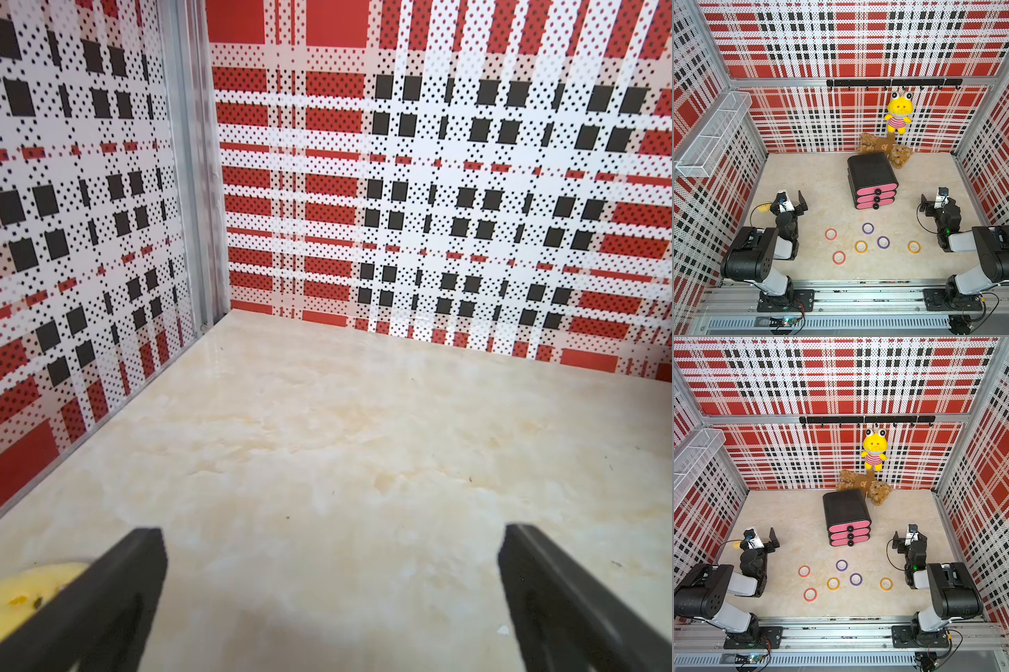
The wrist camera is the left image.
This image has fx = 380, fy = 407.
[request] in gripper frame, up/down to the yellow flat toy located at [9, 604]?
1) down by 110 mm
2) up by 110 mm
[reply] 1
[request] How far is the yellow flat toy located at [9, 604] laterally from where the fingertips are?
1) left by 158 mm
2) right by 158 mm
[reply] 1
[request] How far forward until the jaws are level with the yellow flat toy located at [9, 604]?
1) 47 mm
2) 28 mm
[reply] 1
